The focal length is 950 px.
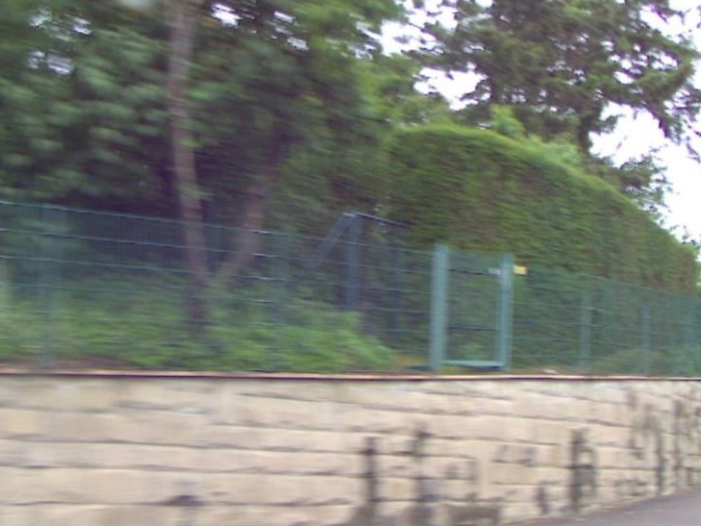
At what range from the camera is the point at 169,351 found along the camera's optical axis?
8.44 m

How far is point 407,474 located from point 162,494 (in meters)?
3.09

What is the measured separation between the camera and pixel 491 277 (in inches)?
477

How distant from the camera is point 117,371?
757 centimetres

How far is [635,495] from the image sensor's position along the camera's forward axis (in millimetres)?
13179

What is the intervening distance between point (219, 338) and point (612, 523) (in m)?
4.95

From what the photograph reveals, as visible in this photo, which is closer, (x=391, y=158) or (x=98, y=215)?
(x=98, y=215)

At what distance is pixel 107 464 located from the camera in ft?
24.3

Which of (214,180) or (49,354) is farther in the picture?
(214,180)

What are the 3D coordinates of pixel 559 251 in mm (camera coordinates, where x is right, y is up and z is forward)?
(2777, 119, 13548)

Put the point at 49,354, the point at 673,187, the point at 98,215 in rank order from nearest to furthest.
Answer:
the point at 49,354 → the point at 98,215 → the point at 673,187

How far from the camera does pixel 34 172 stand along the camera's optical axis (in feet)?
29.2

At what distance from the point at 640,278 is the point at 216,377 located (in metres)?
10.1

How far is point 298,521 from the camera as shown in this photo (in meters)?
8.67

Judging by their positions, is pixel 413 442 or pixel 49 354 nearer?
pixel 49 354

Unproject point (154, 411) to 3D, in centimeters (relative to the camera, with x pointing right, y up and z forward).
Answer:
(-166, -119, 780)

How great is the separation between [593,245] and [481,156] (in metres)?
3.10

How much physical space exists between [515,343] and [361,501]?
3974 mm

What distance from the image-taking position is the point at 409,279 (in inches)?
470

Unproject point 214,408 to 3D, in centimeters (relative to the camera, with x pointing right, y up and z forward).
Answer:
(-119, -122, 818)

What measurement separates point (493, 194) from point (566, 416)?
2829 mm

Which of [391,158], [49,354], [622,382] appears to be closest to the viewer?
[49,354]

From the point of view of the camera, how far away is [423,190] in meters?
11.9
